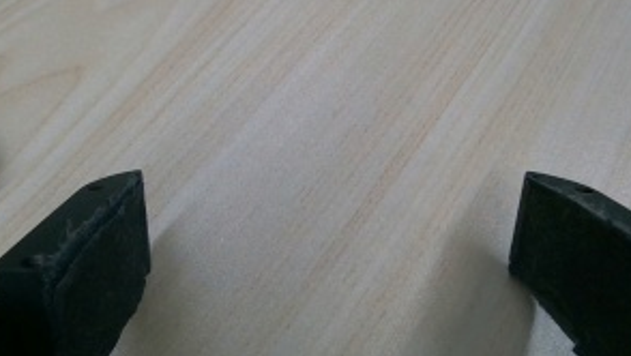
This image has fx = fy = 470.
Check the photo: how much farther is the pale wooden tabletop located at (350, 73) than pixel (340, 269)?
1) 24 mm
2) 13 mm

1

Check the photo: how much farther is pixel (28, 20) than pixel (69, 260)?
1) 72 mm
2) 39 mm

1

Check the photo: how much farther is pixel (625, 28) than pixel (247, 299)?
1) 41 mm
2) 20 mm
3) 171 mm
4) 84 mm

1

How far does the camera sit from pixel (230, 108)?
1) 71 mm
2) 123 mm

2

